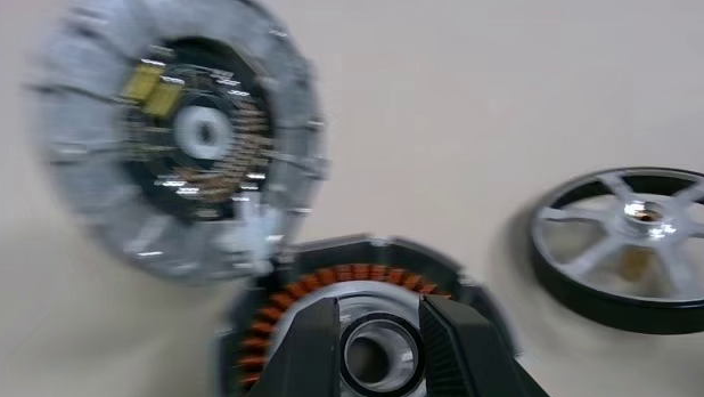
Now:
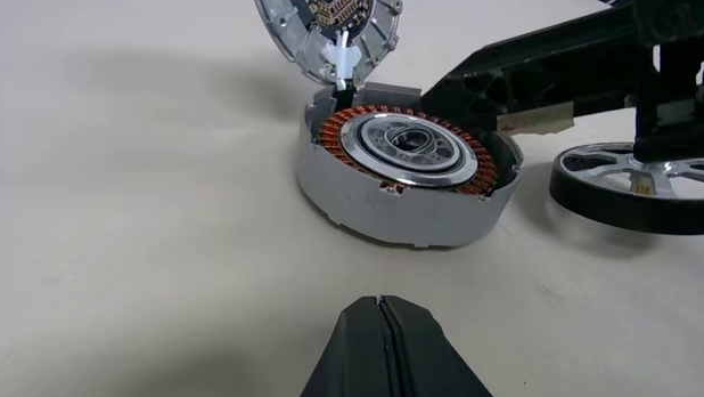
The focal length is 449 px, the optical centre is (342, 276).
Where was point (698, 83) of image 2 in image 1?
out of view
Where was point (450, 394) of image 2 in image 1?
on the gripper
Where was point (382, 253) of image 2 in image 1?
out of view
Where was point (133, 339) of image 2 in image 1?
out of view
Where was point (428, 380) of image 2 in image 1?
on the gripper
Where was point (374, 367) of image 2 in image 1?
on the gripper
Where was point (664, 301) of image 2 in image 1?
out of view
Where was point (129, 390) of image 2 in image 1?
out of view
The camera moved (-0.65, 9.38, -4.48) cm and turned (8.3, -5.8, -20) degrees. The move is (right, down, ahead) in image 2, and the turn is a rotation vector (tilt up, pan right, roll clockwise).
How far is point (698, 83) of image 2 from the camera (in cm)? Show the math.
In image 1: out of view, so can't triangulate
Depth ≈ 12.5 cm
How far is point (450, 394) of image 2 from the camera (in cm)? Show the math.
In image 1: it moves with the camera, so can't triangulate
Depth ≈ 6.5 cm
